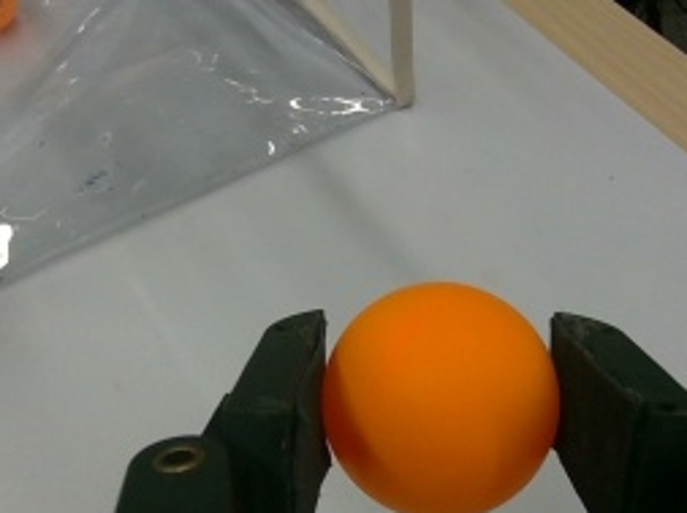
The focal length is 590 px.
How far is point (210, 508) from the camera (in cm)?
6.0
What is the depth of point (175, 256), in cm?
25.8
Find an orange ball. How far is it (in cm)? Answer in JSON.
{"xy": [441, 384], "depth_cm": 8.0}
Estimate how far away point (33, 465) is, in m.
0.210
